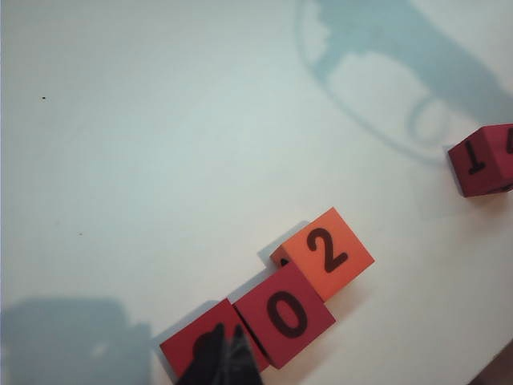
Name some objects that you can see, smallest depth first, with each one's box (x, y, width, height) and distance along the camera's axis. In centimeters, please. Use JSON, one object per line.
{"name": "dark red cube", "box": [160, 299, 109, 79], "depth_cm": 22.8}
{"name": "dark red cube", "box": [234, 261, 101, 107], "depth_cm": 24.3}
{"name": "orange cube", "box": [271, 208, 103, 94], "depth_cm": 26.2}
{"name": "dark red cube", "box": [449, 124, 64, 73], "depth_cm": 32.5}

